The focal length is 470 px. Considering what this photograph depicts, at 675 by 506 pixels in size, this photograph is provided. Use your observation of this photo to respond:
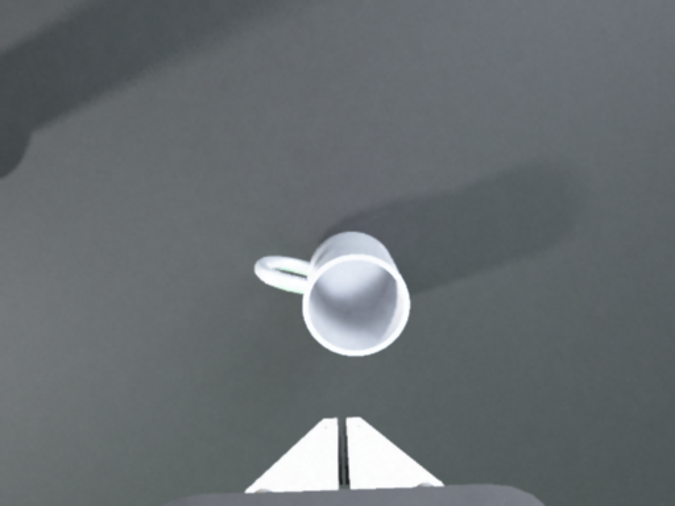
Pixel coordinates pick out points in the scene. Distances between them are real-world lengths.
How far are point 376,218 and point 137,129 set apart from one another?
187mm

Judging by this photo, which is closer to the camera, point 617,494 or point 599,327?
point 599,327

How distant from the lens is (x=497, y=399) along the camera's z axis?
1.287ft

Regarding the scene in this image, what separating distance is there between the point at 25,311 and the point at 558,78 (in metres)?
0.442

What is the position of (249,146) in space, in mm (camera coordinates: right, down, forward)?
(-64, -78, 343)

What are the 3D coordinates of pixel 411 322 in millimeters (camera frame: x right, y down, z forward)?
(60, 56, 375)

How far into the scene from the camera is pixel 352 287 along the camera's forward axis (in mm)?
364

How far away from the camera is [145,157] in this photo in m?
0.344

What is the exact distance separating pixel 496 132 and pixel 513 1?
88mm

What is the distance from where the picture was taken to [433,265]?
365 millimetres

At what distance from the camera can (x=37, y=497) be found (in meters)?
0.409

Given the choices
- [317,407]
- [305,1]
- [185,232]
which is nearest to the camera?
[305,1]

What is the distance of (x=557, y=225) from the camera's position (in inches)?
14.13

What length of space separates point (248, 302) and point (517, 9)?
0.949 feet

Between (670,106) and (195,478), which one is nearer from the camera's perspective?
(670,106)

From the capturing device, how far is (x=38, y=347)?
0.377m

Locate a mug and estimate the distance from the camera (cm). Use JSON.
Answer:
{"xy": [346, 293], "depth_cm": 36.5}

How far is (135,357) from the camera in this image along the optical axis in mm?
380
